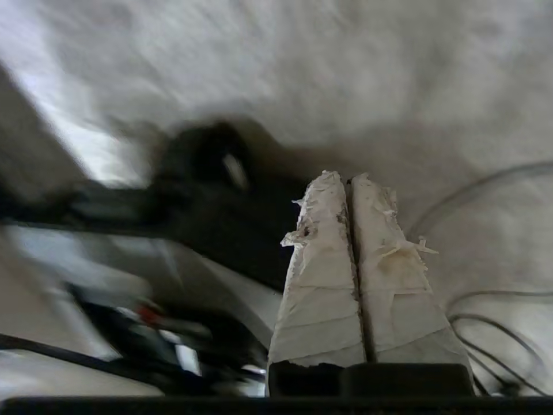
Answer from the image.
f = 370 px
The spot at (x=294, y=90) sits 44.8 cm from the camera.
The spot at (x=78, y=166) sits 74.5 cm from the camera.
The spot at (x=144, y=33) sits 49.0 cm from the camera.
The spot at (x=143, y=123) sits 59.4 cm from the camera.
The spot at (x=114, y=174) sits 70.9 cm from the camera.
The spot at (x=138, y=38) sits 49.9 cm from the camera.
